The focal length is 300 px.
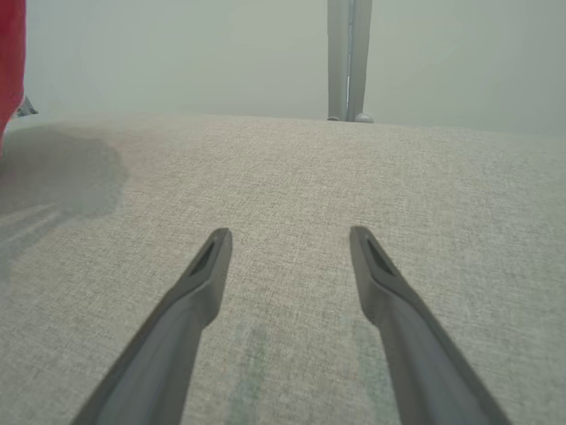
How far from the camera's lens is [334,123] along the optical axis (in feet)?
1.077

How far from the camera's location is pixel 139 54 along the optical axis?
669 millimetres

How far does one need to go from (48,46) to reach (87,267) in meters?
0.877

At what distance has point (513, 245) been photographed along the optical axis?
6.39 inches

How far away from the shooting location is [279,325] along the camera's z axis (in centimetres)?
13.9

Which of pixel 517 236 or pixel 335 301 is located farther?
pixel 517 236

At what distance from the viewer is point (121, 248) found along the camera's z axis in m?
0.186

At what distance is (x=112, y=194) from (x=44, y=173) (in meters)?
0.105

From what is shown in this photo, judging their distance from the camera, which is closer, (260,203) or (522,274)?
(522,274)

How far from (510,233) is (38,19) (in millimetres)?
1029

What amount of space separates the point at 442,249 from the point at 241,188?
138 mm

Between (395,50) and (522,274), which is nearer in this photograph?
(522,274)

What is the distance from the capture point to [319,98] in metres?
0.607

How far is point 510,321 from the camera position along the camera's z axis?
13.1 cm

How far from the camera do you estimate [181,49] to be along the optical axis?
0.628 metres

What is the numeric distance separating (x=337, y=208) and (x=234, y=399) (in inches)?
4.84

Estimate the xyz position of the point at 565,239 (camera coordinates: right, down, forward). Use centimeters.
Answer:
(15.9, 1.5, 16.3)

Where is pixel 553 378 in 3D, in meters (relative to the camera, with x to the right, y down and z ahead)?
(0.107, 0.066, 0.113)

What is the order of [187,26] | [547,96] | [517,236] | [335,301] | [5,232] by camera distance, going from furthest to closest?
[187,26] → [547,96] → [5,232] → [517,236] → [335,301]

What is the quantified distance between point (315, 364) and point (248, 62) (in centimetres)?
61.2

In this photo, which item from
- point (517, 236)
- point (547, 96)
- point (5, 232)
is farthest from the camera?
point (547, 96)

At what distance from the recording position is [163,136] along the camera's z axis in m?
0.312

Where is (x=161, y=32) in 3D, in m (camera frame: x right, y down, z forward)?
(-0.259, -0.385, 0.620)
